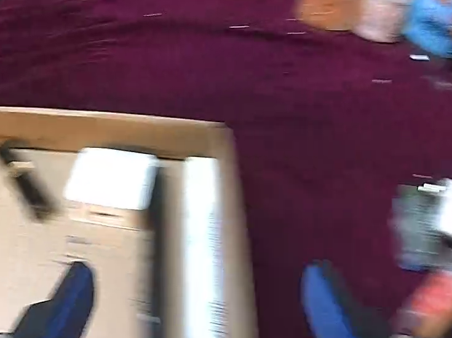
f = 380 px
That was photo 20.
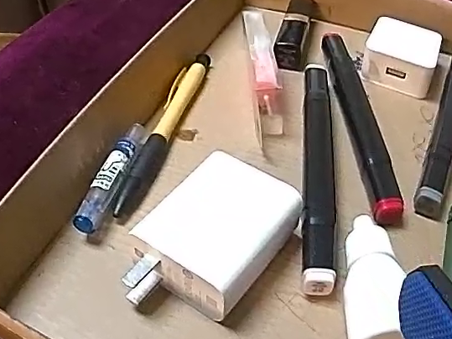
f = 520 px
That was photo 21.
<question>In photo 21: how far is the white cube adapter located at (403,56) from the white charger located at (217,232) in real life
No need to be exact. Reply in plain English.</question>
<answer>The estimated distance from the white cube adapter located at (403,56) to the white charger located at (217,232) is 17 centimeters.</answer>
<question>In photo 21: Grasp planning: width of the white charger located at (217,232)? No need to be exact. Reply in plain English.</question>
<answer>The real-world width of the white charger located at (217,232) is close to 5 centimeters.</answer>
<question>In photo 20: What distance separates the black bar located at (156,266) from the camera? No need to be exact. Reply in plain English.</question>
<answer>The black bar located at (156,266) appears at a camera distance of 22 centimeters.</answer>
